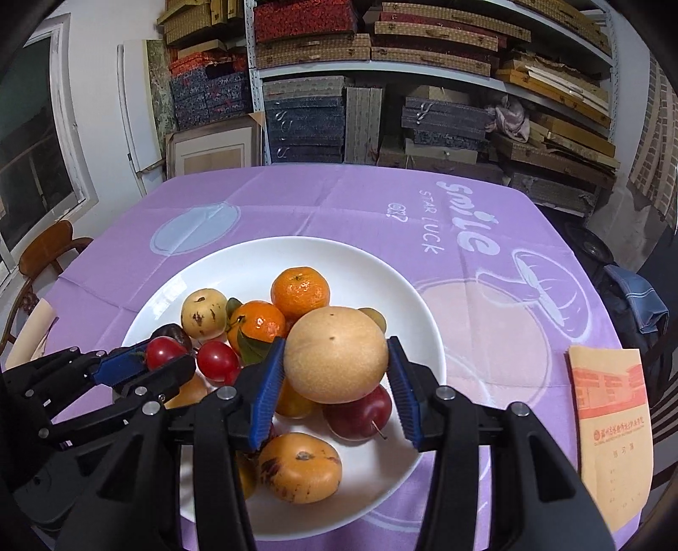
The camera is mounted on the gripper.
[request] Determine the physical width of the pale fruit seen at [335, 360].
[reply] Approximately 1.7 in
